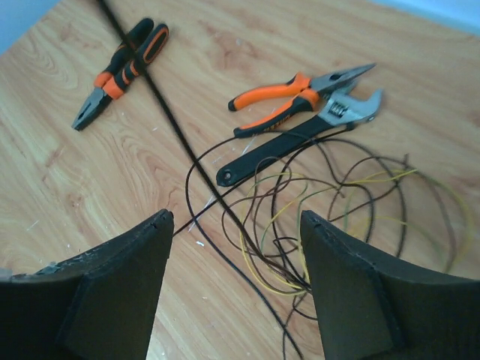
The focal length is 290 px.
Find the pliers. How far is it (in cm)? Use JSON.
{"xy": [307, 89], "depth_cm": 30.7}
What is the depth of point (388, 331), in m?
0.062
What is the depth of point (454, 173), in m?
0.256
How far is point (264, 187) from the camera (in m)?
0.302
